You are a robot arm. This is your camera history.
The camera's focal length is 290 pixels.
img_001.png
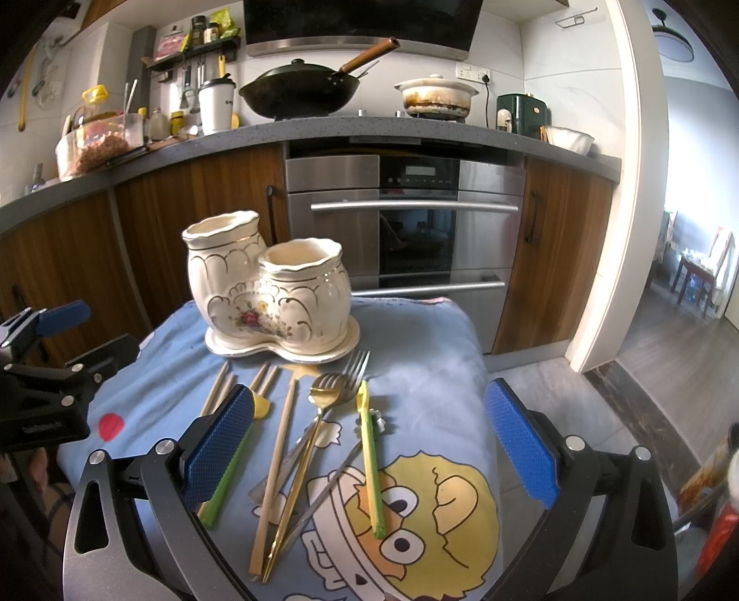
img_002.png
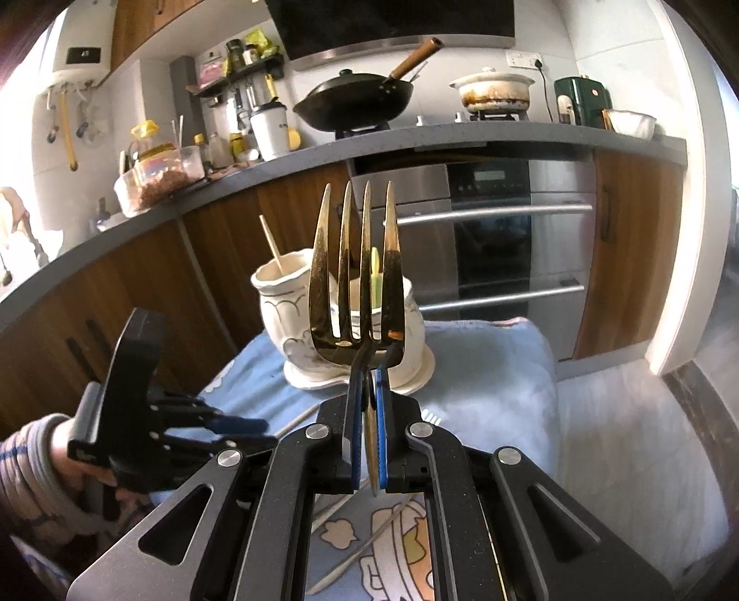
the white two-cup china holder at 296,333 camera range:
28.0 centimeters
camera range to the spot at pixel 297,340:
28.4 centimeters
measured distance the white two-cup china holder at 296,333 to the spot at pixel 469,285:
50.7 centimeters
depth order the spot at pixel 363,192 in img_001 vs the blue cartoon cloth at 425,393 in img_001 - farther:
The spot at pixel 363,192 in img_001
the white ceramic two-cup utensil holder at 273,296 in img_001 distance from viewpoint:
24.9 centimeters
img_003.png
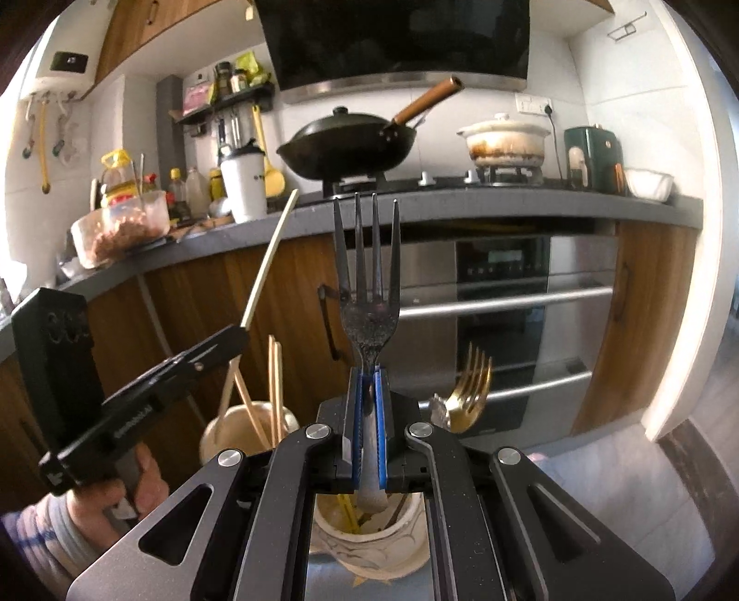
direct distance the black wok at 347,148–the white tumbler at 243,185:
25.1 centimeters
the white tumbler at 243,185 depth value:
43.9 centimeters
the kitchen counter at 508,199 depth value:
40.2 centimeters
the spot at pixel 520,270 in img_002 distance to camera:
63.0 centimeters
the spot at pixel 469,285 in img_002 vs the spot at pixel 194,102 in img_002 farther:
The spot at pixel 194,102 in img_002
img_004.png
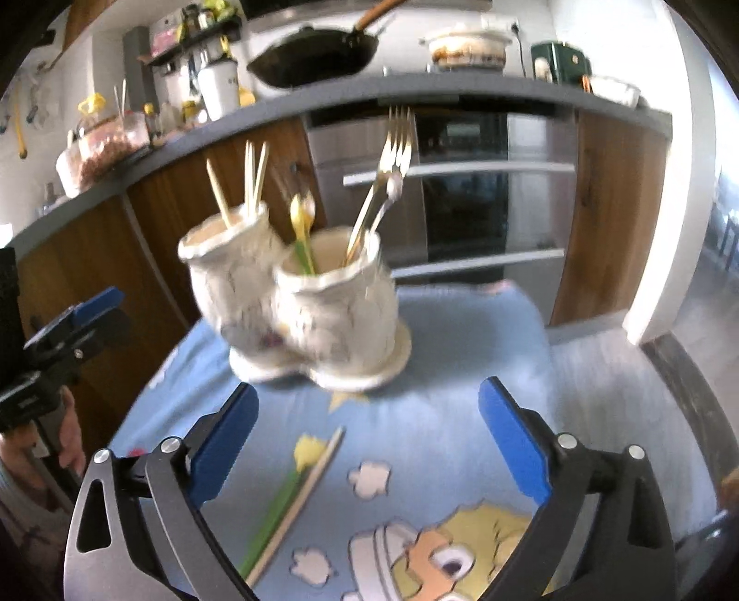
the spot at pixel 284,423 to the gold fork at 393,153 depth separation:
3.1 centimeters
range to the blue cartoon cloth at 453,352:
26.1 centimeters
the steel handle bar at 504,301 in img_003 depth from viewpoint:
45.9 centimeters
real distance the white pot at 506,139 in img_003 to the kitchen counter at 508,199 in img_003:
31.2 centimeters
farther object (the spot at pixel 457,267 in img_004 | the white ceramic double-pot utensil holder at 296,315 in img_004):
The spot at pixel 457,267 in img_004
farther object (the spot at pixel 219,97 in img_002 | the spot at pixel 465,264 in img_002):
The spot at pixel 219,97 in img_002
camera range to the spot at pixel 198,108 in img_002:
88.4 centimeters
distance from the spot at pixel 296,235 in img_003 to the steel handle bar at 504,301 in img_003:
37.0 centimeters
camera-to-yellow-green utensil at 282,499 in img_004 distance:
17.0 centimeters
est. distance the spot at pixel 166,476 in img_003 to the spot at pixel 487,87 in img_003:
159.0 centimeters
